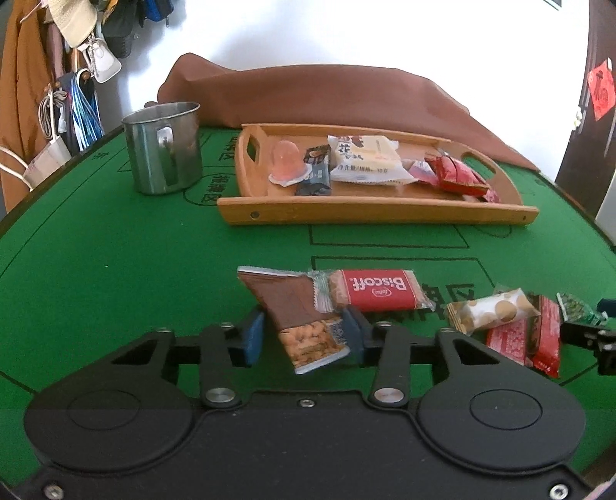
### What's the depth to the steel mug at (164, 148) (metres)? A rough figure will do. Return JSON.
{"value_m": 0.24}

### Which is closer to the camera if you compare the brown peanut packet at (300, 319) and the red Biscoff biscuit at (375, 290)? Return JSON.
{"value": "brown peanut packet"}

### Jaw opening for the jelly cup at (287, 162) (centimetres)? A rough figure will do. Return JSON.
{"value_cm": 3}

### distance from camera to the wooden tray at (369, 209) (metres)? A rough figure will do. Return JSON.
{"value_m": 0.25}

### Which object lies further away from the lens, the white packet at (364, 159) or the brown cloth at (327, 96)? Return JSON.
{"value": "brown cloth"}

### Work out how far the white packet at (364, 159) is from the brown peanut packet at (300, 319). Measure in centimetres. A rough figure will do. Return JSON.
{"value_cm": 21}

